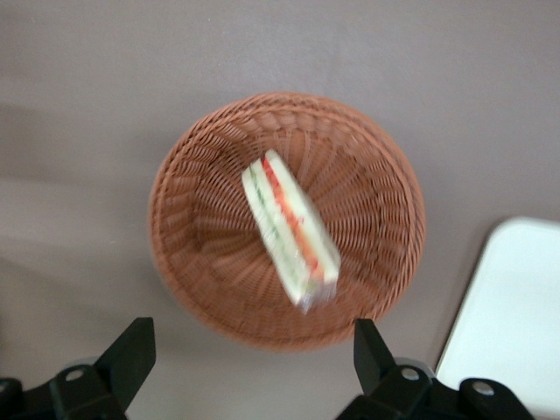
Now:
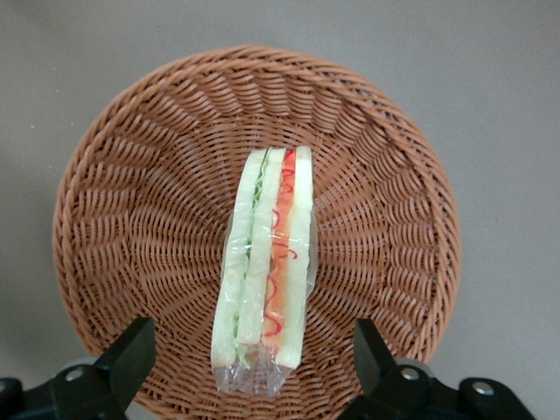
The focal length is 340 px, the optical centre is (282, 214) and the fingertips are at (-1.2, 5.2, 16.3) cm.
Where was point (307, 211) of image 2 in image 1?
[294, 190]
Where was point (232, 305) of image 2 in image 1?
[286, 266]
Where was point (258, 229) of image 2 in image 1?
[274, 218]
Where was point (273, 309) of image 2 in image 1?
[308, 255]
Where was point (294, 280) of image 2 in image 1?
[309, 233]
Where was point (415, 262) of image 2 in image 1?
[394, 201]
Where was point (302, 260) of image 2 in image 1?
[307, 220]
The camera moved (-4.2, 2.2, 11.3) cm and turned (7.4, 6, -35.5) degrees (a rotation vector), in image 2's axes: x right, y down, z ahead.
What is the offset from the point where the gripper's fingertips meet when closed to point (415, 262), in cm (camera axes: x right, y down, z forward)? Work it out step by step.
In image 1: (394, 201)
Lens distortion: small
Corrected for the turn = (394, 201) rotated by (-7.4, -6, 35.5) degrees = (333, 298)
Shift in x = 333 - 415 = -82 px
Pixels from centre = 333 - 282 = 51 px
Depth = (focal length * move right - pixels from centre * move ahead) / shift = (340 * (-4.2) - 51 * 11.3) / (-82) = (-1428 - 576.3) / (-82) = -2004.3 / (-82) = 24.4 cm
Right of the camera = (x - centre x) * depth / focal length = (415 - 282) * 24.4 / 340 = 9.5 cm
Down from the camera = (y - centre y) * depth / focal length = (262 - 214) * 24.4 / 340 = 3.4 cm
From the fingertips = (right, down, depth) - fingertips = (9.5, 3.4, 24.4) - (-1.2, 5.2, 16.3) = (10.7, -1.8, 8.1) cm
Would closing now pinch that exact spot? no
